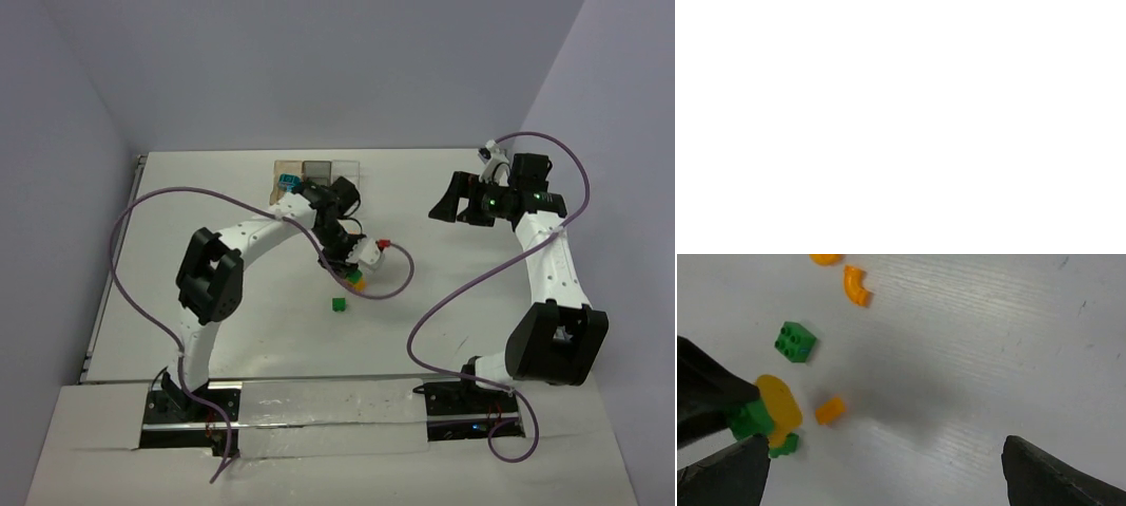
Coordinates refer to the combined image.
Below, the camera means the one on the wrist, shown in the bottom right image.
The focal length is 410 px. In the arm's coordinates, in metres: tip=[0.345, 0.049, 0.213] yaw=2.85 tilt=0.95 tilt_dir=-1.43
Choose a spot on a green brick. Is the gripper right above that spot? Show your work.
Green brick: pixel (795, 343)
Going straight down, the gripper lands at: (1024, 407)
Error right in the picture ≈ -0.221 m
Error up in the picture ≈ 0.057 m
Picture right, in the arm's axes = (cos(yaw), sin(yaw)) = (cos(2.85), sin(2.85)) = (-0.958, 0.287)
Picture up, in the arm's axes = (-sin(yaw), cos(yaw)) = (-0.287, -0.958)
Move = error right × picture right + error up × picture up = -0.221 × (-0.958, 0.287) + 0.057 × (-0.287, -0.958) = (0.195, -0.118) m
Target = tip + move = (0.345, 0.049) + (0.195, -0.118) = (0.540, -0.069) m
Length of the move = √(0.195² + (-0.118)²) = 0.228 m
Lined up (within 0.02 m)? 0.228 ≥ 0.02, so no
